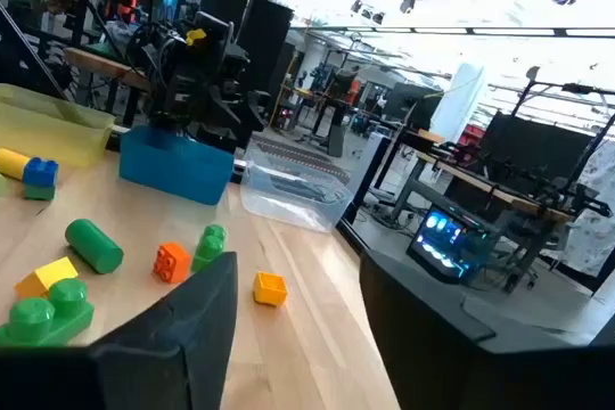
The lateral move that lines the hand up with the green block seen at <46, 322> is 0.156m left.
The off-center distance of the small orange brick seen at <172, 256> from the gripper centerline is 0.101m left.
The lateral correction needed for the yellow cube seen at <33, 288> is to the left.
In end-effector coordinates, the vertical delta from the gripper's pointing axis to the yellow cube seen at <33, 288> is 0.105m down.
Counting only the direction the gripper points, the yellow cube seen at <33, 288> is ahead of the jaw tips by 0.149m.
Along the gripper's pointing direction, the green block seen at <46, 322> lies ahead of the fingertips by 0.110m.
